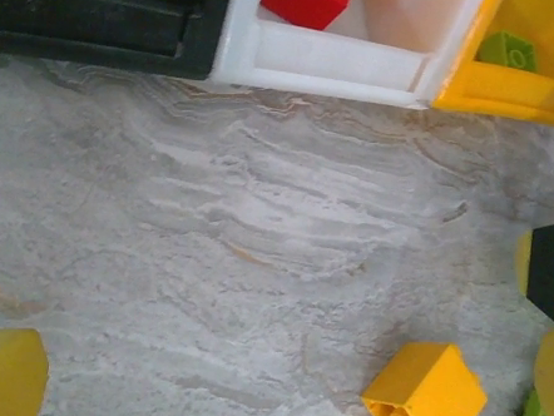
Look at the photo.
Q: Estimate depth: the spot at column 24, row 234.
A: 186 mm.
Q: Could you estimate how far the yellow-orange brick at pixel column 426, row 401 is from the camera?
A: 212 mm.
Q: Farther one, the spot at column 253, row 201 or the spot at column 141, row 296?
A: The spot at column 253, row 201.
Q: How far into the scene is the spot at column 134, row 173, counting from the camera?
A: 210 mm.
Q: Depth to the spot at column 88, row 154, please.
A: 203 mm.
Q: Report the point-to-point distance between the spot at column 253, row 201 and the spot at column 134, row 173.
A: 56 mm.
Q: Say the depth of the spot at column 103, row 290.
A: 195 mm.
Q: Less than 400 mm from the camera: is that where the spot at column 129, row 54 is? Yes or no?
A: Yes.
